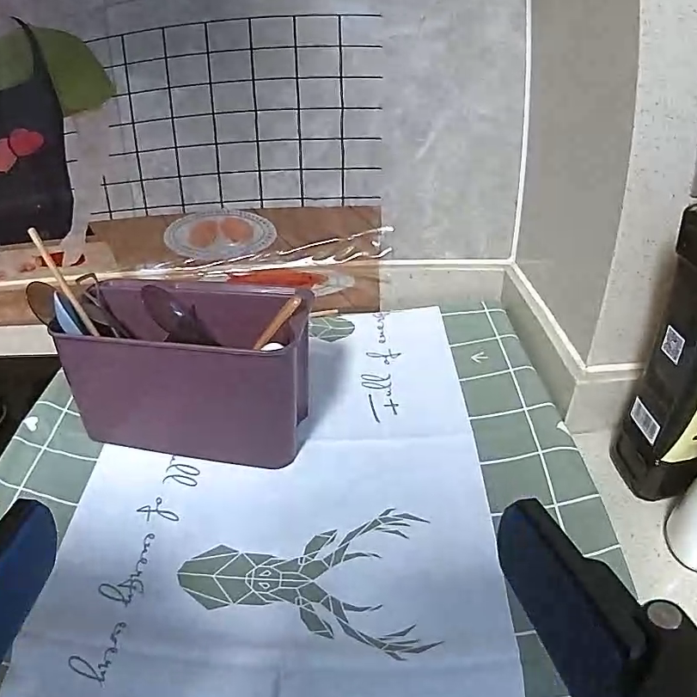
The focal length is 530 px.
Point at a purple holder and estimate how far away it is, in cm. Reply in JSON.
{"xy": [229, 402], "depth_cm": 36.3}
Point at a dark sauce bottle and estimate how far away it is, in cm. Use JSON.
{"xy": [654, 449], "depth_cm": 30.1}
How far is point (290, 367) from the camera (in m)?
0.344
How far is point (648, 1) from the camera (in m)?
0.217
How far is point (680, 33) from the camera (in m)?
0.222
